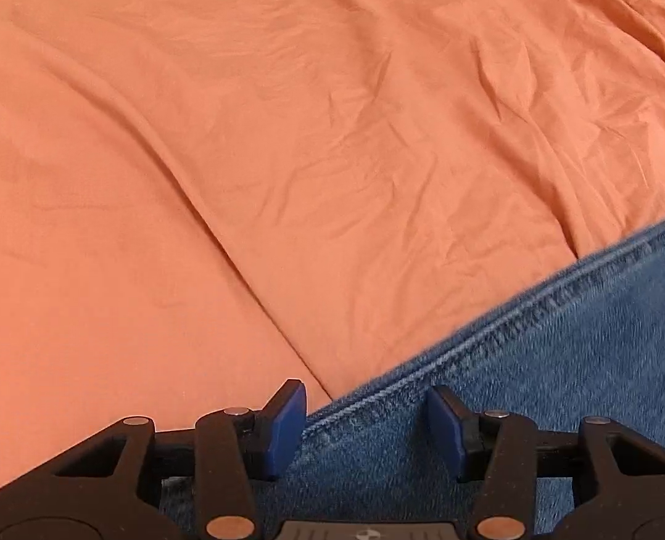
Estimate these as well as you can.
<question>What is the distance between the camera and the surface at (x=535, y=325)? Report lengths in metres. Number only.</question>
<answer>0.142</answer>
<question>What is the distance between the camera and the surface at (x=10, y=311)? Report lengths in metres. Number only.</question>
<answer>0.146</answer>
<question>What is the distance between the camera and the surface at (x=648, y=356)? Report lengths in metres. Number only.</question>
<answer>0.144</answer>
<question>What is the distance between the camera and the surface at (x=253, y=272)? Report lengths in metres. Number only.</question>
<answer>0.165</answer>
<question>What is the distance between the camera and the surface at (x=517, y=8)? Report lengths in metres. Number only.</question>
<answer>0.339</answer>
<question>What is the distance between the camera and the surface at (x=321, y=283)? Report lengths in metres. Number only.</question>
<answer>0.163</answer>
